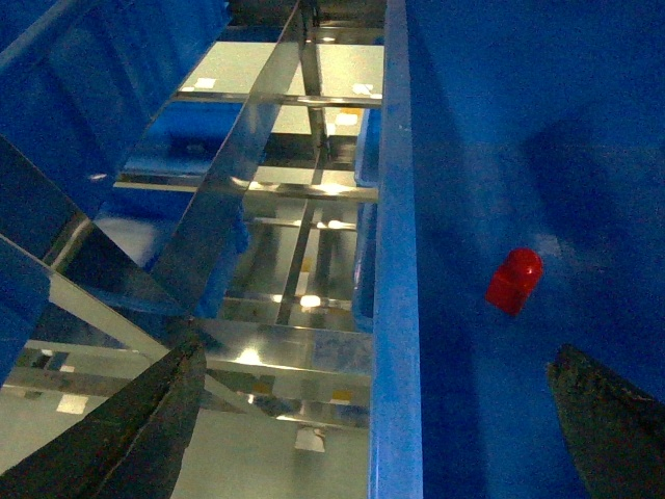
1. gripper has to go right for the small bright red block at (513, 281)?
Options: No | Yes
Yes
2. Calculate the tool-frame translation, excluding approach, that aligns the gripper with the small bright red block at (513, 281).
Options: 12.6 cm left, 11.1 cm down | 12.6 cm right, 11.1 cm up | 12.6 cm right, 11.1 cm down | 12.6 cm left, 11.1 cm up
12.6 cm right, 11.1 cm down
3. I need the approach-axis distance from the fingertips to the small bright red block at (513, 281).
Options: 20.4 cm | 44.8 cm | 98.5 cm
20.4 cm
